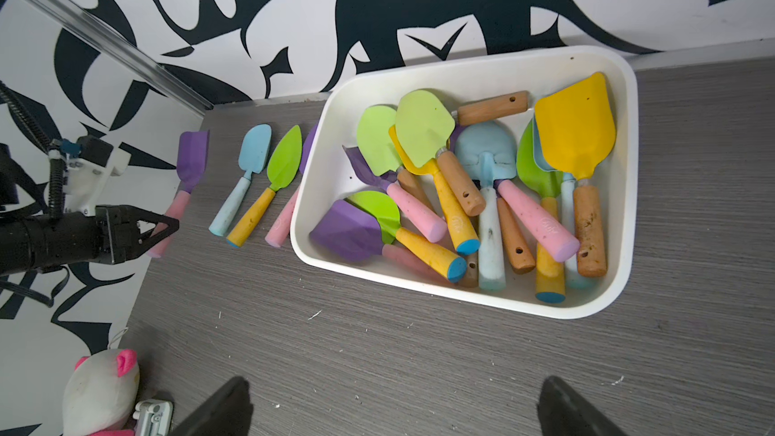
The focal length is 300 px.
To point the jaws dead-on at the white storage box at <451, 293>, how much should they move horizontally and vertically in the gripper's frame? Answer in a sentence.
Move 46 mm right and 94 mm down.

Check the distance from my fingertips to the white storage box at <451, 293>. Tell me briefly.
189 mm.

